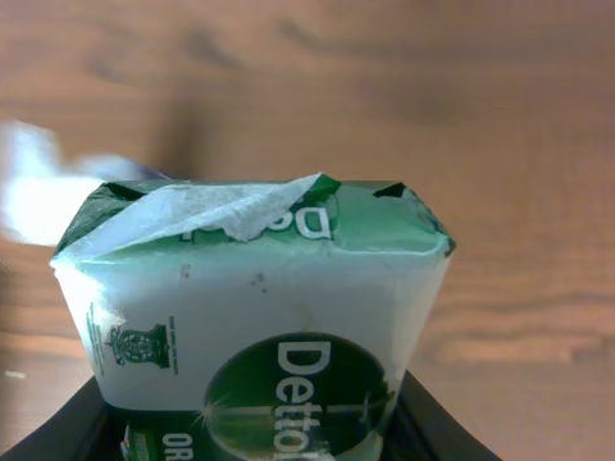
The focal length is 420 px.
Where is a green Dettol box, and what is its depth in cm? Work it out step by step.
Pixel: (250, 287)
Endpoints: (73, 317), (426, 317)
Size in pixels = 426 - 73 = 353 px
Physical size ≈ 5.2 cm
Depth = focal length * physical size / size in pixels = 420 * 5.2 / 353 = 6.2 cm
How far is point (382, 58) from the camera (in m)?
0.338
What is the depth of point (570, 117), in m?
0.319
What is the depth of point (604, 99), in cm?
31.6
